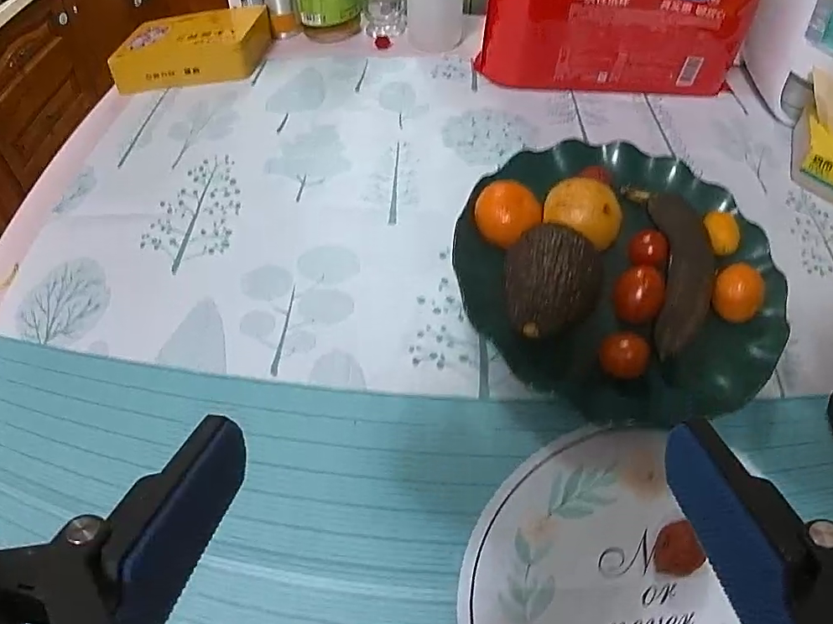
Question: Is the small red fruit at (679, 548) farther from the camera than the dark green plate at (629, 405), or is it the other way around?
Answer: dark green plate

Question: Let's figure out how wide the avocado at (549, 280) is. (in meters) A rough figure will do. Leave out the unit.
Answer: 0.06

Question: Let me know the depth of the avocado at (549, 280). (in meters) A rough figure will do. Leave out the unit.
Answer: 0.28

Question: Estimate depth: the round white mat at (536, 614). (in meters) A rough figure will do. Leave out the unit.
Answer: 0.22

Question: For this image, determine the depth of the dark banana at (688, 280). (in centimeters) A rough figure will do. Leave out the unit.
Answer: 31

